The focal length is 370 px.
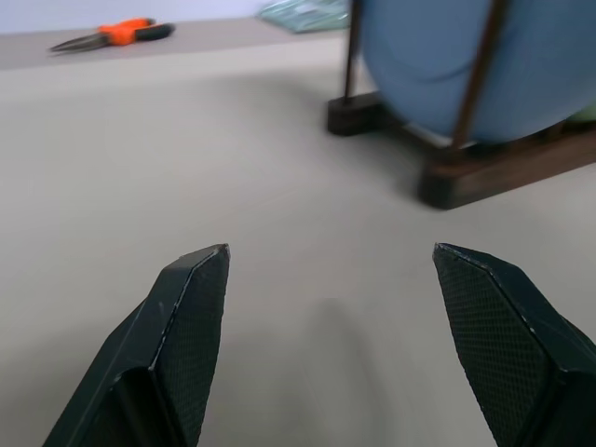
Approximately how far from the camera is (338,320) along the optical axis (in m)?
0.13

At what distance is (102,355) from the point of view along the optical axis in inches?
2.40

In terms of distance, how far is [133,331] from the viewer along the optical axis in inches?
2.50

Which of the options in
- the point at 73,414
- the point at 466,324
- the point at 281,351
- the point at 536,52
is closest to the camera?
the point at 73,414

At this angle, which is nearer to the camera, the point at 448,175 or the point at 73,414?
the point at 73,414

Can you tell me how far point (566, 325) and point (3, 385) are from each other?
140 millimetres

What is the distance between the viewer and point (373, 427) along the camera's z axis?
0.319 feet

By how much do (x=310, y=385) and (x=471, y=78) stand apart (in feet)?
0.46

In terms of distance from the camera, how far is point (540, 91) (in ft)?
0.52

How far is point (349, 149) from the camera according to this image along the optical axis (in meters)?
0.23

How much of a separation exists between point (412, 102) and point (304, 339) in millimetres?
151

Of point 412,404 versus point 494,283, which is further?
point 412,404

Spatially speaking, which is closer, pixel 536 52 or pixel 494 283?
pixel 494 283

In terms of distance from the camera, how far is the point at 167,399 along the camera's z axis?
6.1 cm

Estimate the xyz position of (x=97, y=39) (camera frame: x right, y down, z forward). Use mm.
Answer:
(-227, -209, 409)

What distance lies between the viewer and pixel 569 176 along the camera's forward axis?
0.21 m

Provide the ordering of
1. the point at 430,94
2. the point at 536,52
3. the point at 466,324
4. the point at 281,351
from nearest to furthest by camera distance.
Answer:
the point at 466,324 → the point at 281,351 → the point at 536,52 → the point at 430,94

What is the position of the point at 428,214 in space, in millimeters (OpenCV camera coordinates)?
(63, -5, 180)

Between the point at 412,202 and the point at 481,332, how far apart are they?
116mm

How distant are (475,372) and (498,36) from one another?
13.3 cm

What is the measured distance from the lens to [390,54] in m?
0.21

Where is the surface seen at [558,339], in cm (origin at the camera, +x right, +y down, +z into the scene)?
(4.3, 1.9, 6.1)

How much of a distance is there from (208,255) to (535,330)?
0.07m
